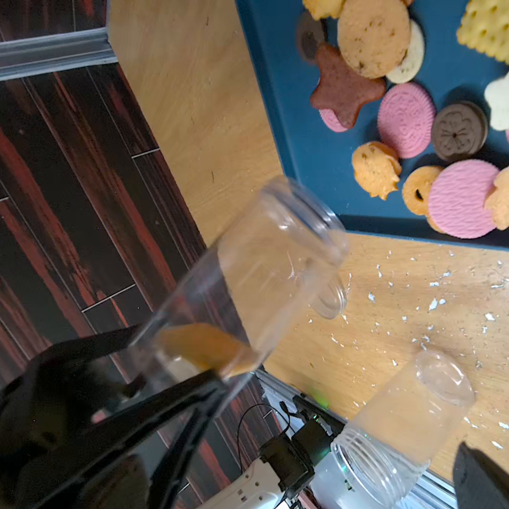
Pushing it away from the image centre, which direction does the orange cookie at (376, 167) go: right or left?
right
If the orange cookie at (376, 167) is the target, which direction of camera turn would worsen the aim, left or right?
left
